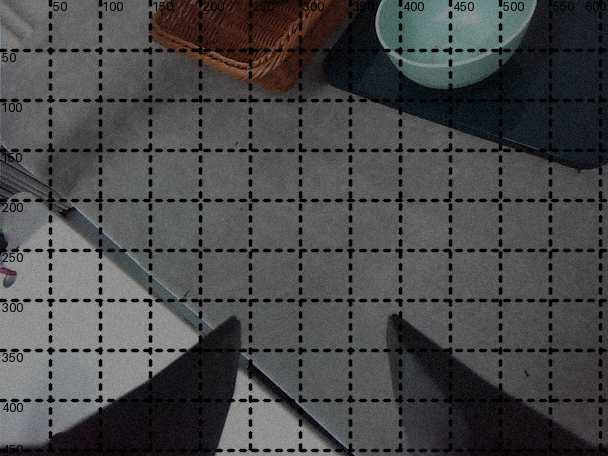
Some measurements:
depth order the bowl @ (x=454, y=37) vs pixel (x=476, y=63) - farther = the bowl @ (x=454, y=37)
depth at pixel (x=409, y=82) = 39.0 centimetres
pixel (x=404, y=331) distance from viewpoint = 10.8 centimetres
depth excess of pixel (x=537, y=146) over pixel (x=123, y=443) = 25.5 centimetres
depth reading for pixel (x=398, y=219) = 34.2 centimetres
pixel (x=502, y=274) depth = 30.0 centimetres
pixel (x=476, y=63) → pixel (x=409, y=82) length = 8.3 centimetres
